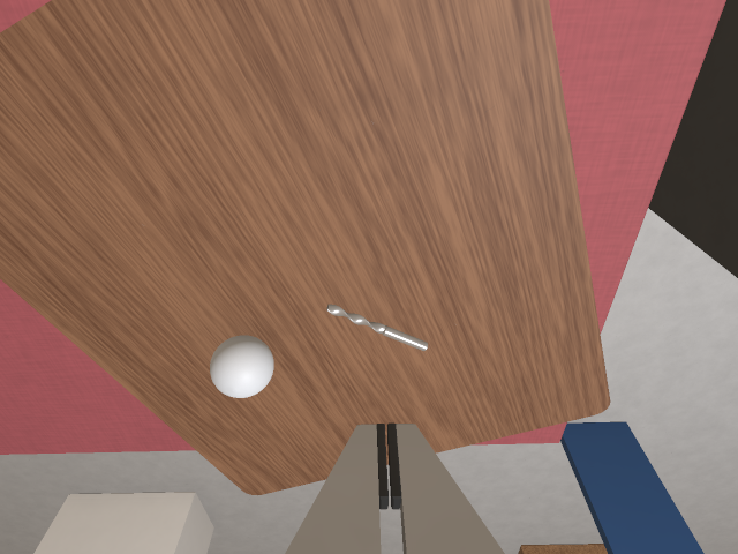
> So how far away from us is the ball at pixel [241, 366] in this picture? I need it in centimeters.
about 26.9 centimeters
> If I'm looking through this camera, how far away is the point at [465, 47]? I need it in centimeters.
about 19.7 centimeters
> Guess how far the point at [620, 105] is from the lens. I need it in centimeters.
about 21.2 centimeters
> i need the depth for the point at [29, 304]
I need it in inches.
about 11.2 inches
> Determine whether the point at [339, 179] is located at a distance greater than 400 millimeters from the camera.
no
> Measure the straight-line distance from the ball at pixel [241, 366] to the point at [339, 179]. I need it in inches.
about 5.3 inches
